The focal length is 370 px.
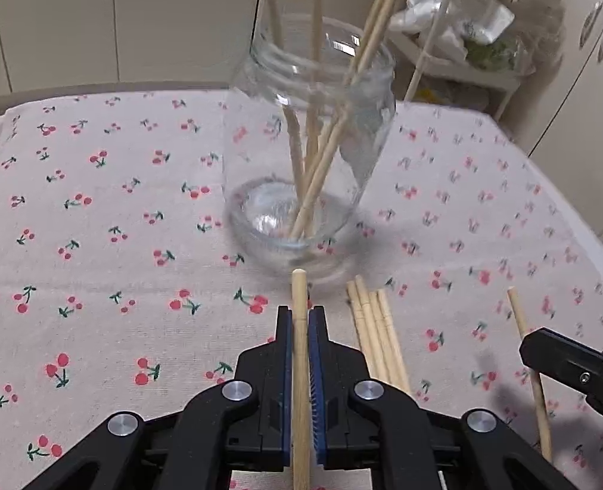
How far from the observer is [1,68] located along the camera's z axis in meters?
0.705

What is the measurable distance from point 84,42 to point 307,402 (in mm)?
1039

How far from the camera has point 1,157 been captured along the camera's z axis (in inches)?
8.18

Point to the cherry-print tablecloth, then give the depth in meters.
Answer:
[89, 255], 0.187 meters

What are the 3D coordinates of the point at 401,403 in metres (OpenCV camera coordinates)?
(0.023, 0.036, 0.076)

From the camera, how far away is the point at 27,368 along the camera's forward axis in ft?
0.457

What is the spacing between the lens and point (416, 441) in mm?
63

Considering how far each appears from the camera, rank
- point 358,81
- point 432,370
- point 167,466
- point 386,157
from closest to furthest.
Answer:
1. point 167,466
2. point 358,81
3. point 432,370
4. point 386,157

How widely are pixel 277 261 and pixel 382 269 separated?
66 millimetres

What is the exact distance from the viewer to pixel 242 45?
869 mm

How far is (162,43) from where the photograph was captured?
81.7 centimetres

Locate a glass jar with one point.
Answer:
[309,136]

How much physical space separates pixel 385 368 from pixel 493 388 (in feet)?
0.242

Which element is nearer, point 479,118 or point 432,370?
point 432,370

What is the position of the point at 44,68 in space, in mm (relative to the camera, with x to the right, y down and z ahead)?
(-730, -490, 766)

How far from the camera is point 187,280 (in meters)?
0.195

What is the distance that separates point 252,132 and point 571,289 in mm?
280

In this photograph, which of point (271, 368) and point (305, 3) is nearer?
point (271, 368)

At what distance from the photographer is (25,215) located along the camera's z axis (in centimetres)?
18.9
